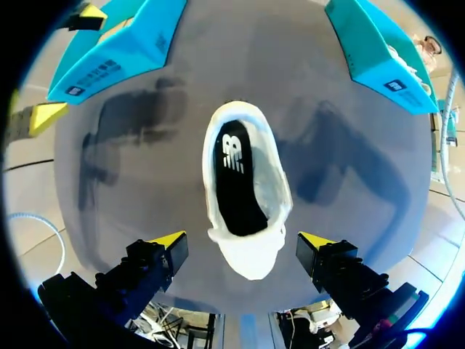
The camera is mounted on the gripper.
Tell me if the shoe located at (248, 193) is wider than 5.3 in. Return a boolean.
false
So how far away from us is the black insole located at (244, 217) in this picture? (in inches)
It's 9.1 in away.
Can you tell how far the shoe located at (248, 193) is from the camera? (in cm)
It's about 22.7 cm away.
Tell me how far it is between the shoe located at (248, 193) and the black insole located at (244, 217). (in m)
About 0.040 m apart.
